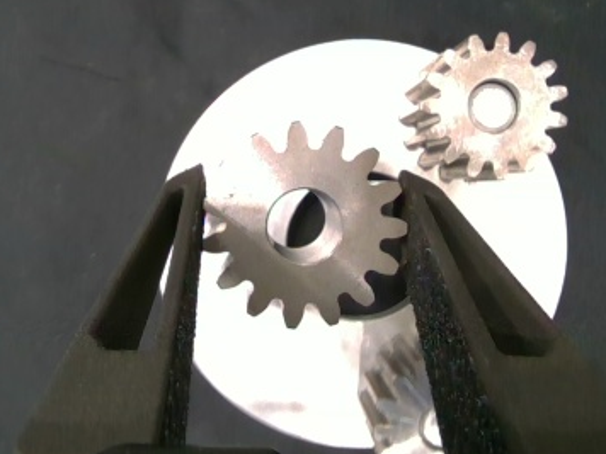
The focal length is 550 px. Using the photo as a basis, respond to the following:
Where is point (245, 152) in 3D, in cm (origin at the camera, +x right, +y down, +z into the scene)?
(-1.2, -1.6, 11.4)

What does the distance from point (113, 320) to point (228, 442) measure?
5.03 inches

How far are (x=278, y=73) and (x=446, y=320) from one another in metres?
0.11

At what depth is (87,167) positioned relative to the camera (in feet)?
0.61

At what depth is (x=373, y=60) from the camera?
0.604 feet

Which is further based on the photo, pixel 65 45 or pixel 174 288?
pixel 65 45

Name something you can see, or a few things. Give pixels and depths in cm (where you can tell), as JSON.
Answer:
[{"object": "gear", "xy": [303, 245]}, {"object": "white disc", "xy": [218, 342], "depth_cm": 18.4}]

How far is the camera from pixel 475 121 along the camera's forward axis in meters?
0.16

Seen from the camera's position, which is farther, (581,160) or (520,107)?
(581,160)

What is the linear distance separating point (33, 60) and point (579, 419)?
0.19 meters

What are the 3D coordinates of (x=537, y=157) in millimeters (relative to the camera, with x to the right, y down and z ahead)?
(66, -20, 163)

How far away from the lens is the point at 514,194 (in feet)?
0.62

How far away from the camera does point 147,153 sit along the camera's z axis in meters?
0.19

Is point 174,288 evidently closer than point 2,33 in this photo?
Yes

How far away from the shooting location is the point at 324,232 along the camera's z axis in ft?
0.41

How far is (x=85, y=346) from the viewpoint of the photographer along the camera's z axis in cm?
7.4

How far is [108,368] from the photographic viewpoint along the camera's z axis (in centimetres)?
7.2

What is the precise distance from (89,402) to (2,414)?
0.493 feet
